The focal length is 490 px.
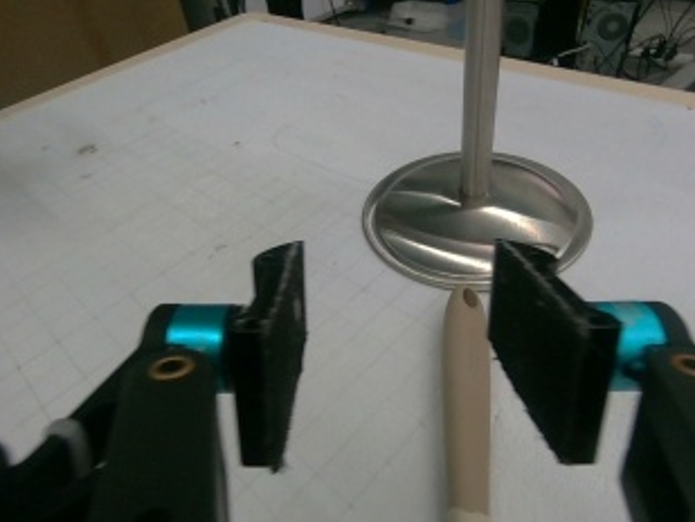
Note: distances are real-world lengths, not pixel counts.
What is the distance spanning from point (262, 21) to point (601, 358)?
30.00 inches

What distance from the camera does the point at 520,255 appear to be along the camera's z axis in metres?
0.093

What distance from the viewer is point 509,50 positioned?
1.637m

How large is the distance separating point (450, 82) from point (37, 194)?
39.6cm

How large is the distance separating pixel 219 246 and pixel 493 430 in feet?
0.698

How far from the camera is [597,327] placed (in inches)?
2.69

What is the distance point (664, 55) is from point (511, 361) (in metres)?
2.209

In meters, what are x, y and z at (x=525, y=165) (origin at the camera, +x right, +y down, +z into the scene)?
(0.128, -0.069, 0.351)

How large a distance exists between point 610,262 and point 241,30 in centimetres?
61.1

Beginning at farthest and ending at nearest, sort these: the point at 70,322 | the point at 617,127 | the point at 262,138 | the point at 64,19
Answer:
the point at 64,19, the point at 262,138, the point at 617,127, the point at 70,322

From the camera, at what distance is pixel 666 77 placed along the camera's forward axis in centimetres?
171.5

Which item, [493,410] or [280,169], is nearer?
[493,410]

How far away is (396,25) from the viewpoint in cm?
254.3

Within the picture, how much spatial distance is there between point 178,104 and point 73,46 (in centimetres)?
155.5

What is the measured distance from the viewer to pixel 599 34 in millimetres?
1541

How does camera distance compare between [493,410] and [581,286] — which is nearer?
[493,410]

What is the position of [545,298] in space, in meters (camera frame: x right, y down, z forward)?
(0.032, 0.006, 0.079)

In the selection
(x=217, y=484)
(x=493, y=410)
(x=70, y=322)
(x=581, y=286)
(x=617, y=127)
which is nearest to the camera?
(x=217, y=484)

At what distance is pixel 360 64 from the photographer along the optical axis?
1.801 feet

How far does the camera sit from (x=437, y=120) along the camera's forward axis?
42.8cm

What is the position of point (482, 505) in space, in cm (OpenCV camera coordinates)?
(5.1, 9.2, 18.3)

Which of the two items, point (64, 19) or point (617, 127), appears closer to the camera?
point (617, 127)

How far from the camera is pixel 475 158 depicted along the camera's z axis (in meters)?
0.295
